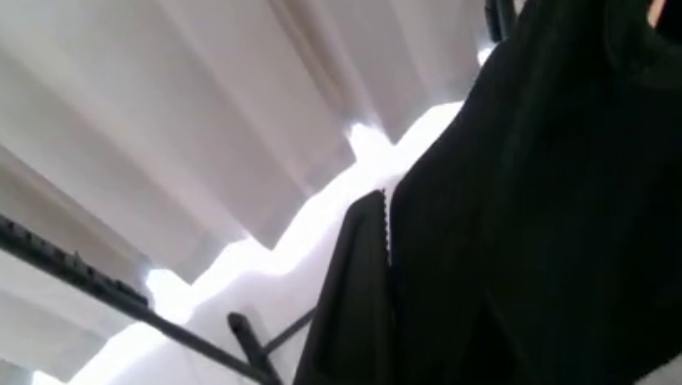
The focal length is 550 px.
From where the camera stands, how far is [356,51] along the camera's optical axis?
1.120 m

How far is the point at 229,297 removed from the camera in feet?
4.209

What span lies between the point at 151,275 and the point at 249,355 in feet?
1.008

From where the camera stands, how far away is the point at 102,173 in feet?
3.363

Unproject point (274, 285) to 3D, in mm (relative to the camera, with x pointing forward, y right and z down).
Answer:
(1267, -156, 220)

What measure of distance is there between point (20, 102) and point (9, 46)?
99 mm

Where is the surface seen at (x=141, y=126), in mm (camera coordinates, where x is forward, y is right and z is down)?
(998, -364, -119)

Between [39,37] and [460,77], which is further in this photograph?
[460,77]

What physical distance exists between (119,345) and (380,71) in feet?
2.867

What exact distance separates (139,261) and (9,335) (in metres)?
0.316

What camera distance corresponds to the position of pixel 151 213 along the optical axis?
1132 mm

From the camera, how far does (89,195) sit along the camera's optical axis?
1.041m

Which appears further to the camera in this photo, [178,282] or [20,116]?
[178,282]

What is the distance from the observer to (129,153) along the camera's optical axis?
1.022 m

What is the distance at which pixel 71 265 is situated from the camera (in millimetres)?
665

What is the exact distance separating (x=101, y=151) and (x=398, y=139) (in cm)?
67.0

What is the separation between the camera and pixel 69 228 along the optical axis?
3.525 feet

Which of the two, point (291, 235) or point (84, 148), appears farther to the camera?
point (291, 235)

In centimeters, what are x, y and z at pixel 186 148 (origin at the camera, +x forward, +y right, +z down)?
(107.1, -30.3, -8.5)

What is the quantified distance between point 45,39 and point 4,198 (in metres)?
0.323

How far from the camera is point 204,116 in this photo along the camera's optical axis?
1.046 m
